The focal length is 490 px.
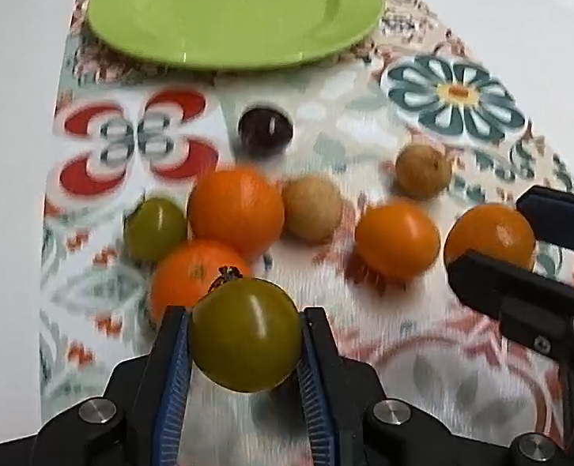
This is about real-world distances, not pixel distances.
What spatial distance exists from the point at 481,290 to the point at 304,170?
0.131m

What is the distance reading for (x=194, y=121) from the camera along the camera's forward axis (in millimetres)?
260

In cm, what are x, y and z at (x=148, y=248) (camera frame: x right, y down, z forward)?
(-5.5, 0.7, 18.9)

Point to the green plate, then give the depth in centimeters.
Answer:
(236, 4), 33.8 centimeters

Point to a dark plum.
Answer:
[266,130]

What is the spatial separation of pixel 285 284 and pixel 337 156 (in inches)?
3.20

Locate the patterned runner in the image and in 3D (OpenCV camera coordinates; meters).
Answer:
[407, 103], at (0.073, -0.077, 0.279)

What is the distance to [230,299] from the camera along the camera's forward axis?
0.113 metres

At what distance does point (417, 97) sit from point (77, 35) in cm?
24.6

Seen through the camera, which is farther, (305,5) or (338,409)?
(305,5)

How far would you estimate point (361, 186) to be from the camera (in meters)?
0.237

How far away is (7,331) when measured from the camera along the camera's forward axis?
178mm

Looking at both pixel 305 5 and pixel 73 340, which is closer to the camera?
pixel 73 340

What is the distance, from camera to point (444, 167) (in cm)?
21.9

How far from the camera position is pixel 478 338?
0.623 feet

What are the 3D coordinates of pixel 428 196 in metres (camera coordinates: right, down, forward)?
(0.068, -0.017, 0.227)

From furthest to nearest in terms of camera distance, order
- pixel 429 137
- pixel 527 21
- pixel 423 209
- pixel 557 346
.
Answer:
pixel 527 21, pixel 429 137, pixel 423 209, pixel 557 346

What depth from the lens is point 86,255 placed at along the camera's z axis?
0.669 ft

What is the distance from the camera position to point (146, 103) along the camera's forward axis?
269mm

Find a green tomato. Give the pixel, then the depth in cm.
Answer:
(247, 344), 10.8 cm

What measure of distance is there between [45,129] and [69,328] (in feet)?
0.432
